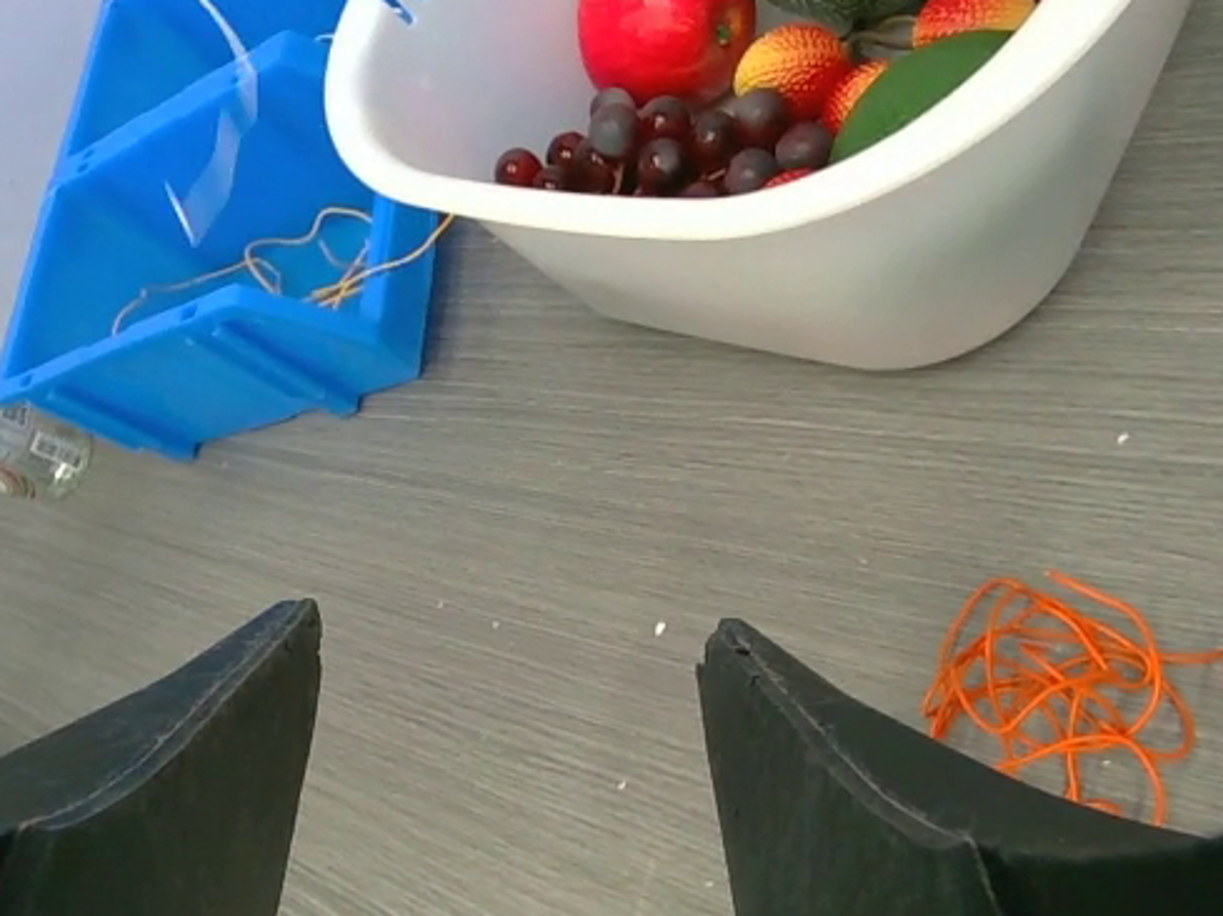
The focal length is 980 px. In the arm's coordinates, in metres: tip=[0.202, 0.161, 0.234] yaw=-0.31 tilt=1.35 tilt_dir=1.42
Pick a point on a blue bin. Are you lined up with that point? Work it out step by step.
Blue bin: pixel (228, 356)
Going straight down, the gripper lands at: (898, 808)
Error right in the picture ≈ -0.258 m
Error up in the picture ≈ 0.217 m
Picture right, in the arm's axes = (cos(yaw), sin(yaw)) = (cos(-0.31), sin(-0.31)) = (0.952, -0.305)
Picture up, in the arm's axes = (-sin(yaw), cos(yaw)) = (0.305, 0.952)
Move = error right * picture right + error up * picture up = -0.258 * (0.952, -0.305) + 0.217 * (0.305, 0.952) = (-0.179, 0.285) m
Target = tip + move = (0.202, 0.161) + (-0.179, 0.285) = (0.023, 0.446) m
Distance to move = sqrt((-0.179)^2 + 0.285^2) = 0.337 m
Lined up (within 0.02 m)? 0.337 >= 0.02, so no
